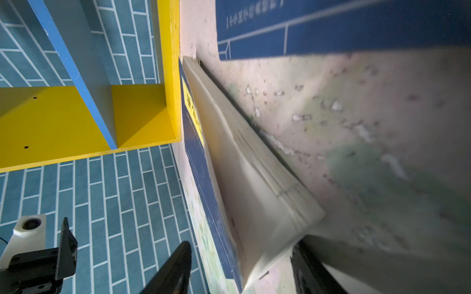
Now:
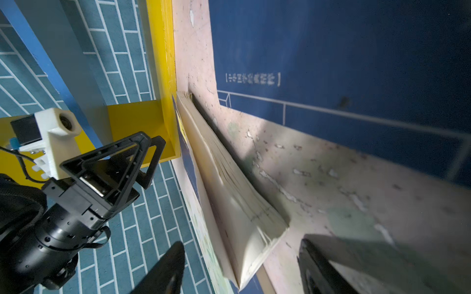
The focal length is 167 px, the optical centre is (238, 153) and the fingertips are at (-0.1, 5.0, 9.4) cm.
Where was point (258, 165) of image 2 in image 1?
[256, 124]
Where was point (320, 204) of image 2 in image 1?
[320, 149]
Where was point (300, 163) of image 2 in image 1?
[301, 105]
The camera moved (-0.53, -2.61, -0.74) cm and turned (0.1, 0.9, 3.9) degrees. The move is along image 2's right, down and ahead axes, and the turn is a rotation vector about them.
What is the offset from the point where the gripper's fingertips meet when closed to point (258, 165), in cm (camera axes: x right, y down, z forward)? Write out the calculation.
In image 1: (256, 124)
Lens distortion: small
Corrected for the turn = (256, 124) rotated by (-0.1, -0.9, -3.9) degrees = (251, 123)
Shift in y = 123 − 165 = -42 px
Pixels from centre = 123 − 153 = -30 px
Depth = (focal length × move down − pixels from centre × move ahead) ÷ shift = (167 × (-2.61) − (-30) × (-0.74)) ÷ (-42) = (-435.87 − 22.2) ÷ (-42) = -458.07 ÷ (-42) = 10.9 cm
Right of the camera = (x − centre x) × depth ÷ focal length = (258 − 238) × 10.9 ÷ 167 = 1.3 cm
Down from the camera = (y − centre y) × depth ÷ focal length = (165 − 153) × 10.9 ÷ 167 = 0.8 cm
From the fingertips = (right, down, depth) − fingertips = (1.3, 0.8, 10.9) − (-0.1, 5.0, 9.4) = (1.4, -4.2, 1.5) cm
Between the fingers? no
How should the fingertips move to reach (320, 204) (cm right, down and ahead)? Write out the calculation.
In image 1: (320, 149)
Lens distortion: small
Corrected for the turn = (320, 149) rotated by (-0.1, -0.9, -3.9) degrees = (316, 144)
Shift in y = 144 − 204 = -60 px
Pixels from centre = 144 − 153 = -9 px
Depth = (focal length × move down − pixels from centre × move ahead) ÷ shift = (167 × (-2.61) − (-9) × (-0.74)) ÷ (-60) = (-435.87 − 6.66) ÷ (-60) = -442.53 ÷ (-60) = 7.4 cm
Right of the camera ≈ 3.6 cm
Down from the camera ≈ 2.1 cm
From the fingertips = (right, down, depth) − fingertips = (3.6, 2.1, 7.4) − (-0.1, 5.0, 9.4) = (3.7, -2.9, -2.0) cm
Between the fingers? no
